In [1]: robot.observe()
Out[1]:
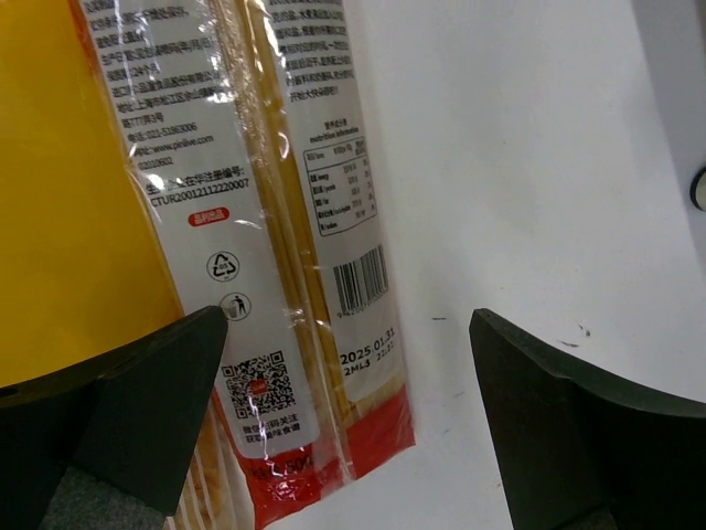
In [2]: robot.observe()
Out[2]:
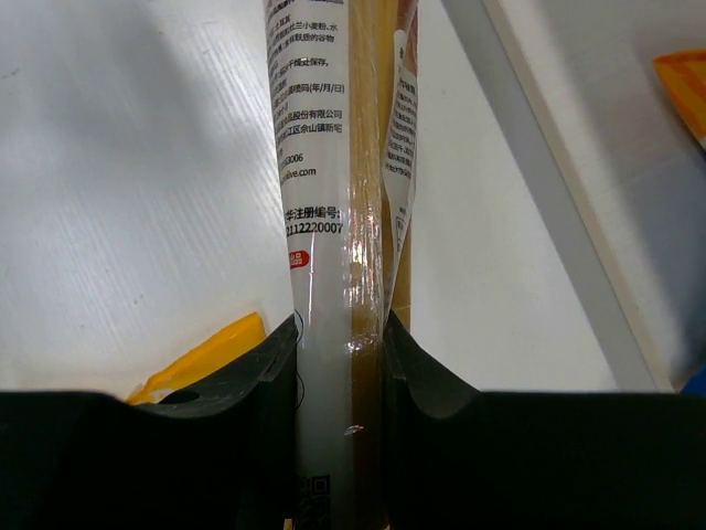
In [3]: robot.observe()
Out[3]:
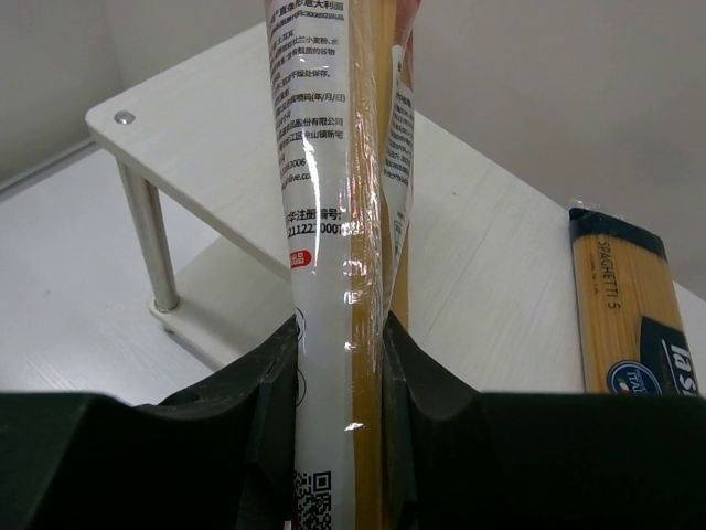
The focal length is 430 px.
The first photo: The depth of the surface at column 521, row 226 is 0.205 meters.
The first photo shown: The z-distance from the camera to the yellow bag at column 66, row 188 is 0.135 meters.
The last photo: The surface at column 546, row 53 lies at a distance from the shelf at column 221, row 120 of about 0.283 meters.
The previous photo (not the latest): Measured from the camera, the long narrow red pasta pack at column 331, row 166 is 0.121 meters away.
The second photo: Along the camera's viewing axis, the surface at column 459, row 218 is 0.330 meters out.
